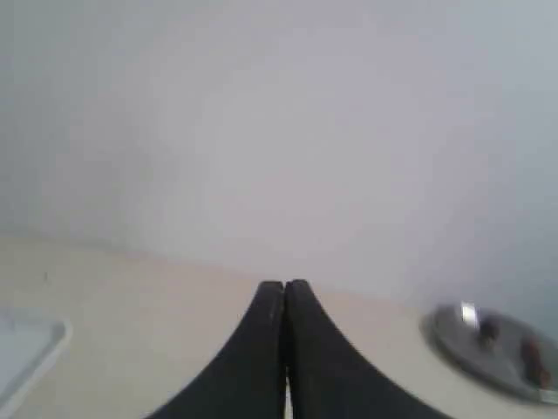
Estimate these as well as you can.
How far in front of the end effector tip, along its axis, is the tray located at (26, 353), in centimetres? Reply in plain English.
Depth-wise, along the approach, the tray located at (26, 353) lies in front of the fingers by 25.7 centimetres.
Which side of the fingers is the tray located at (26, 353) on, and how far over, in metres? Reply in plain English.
The lateral move that lines the hand up with the tray located at (26, 353) is 0.253 metres left.
